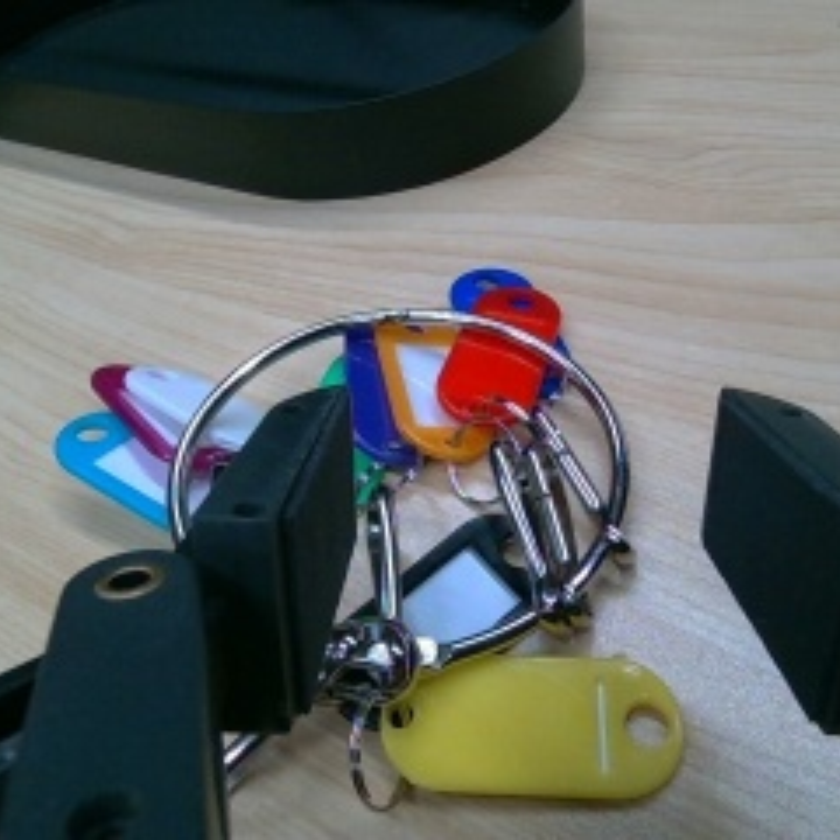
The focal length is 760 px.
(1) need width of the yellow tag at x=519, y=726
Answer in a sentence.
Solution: In reality, the yellow tag at x=519, y=726 is 0.020 m wide.
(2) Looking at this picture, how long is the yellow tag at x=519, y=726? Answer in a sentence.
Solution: The overall length of the yellow tag at x=519, y=726 works out to 0.046 m.
